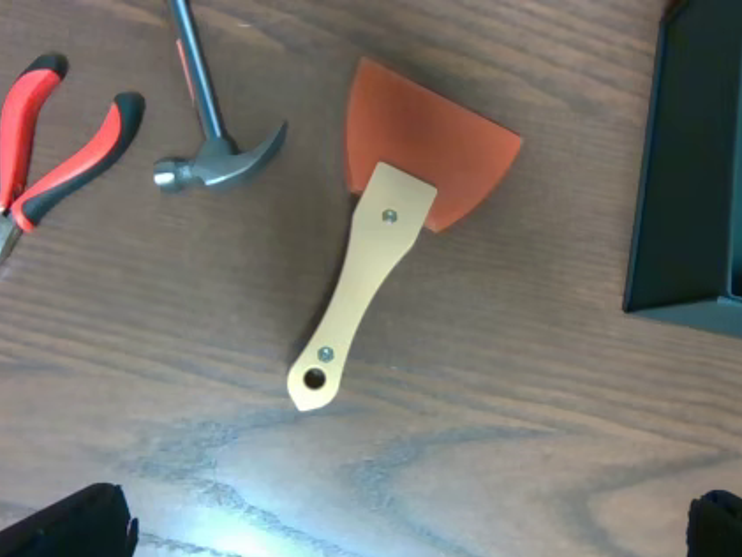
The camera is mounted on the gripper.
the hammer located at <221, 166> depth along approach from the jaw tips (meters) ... 0.212
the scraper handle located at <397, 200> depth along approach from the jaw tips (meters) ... 0.213
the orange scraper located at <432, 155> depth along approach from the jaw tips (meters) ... 0.236
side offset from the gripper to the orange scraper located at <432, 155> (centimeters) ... right by 1.1
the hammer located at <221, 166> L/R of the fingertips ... left
